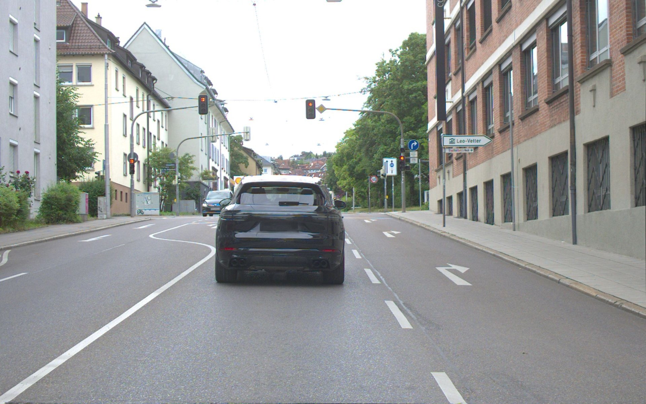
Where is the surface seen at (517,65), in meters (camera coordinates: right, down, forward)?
(6.40, -4.28, 37.58)

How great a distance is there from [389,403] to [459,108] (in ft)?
147

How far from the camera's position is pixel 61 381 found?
8.92m

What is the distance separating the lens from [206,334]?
11.9m

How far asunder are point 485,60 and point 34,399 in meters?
37.7

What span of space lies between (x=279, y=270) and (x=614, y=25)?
47.4ft

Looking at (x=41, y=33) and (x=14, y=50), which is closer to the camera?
(x=14, y=50)

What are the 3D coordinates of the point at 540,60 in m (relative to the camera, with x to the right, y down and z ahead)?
(6.60, -4.09, 34.57)

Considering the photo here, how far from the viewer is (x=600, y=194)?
87.0 feet

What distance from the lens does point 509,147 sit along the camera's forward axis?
3897 cm

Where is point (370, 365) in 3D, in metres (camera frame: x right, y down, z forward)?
(0.42, 1.42, 9.83)

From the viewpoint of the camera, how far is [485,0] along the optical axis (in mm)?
43683

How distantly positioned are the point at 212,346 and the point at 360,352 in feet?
4.84

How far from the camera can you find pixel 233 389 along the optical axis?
340 inches

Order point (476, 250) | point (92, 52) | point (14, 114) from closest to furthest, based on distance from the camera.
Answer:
point (476, 250), point (14, 114), point (92, 52)

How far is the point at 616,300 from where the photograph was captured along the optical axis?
16092mm

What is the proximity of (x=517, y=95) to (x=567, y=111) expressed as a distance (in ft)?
29.6

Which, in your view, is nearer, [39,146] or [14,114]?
[14,114]

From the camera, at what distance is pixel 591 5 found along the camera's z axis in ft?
88.2

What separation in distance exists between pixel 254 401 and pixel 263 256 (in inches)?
329

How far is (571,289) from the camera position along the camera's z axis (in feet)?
60.8

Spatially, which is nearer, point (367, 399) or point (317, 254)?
point (367, 399)

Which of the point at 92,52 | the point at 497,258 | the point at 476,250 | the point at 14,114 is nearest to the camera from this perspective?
the point at 497,258
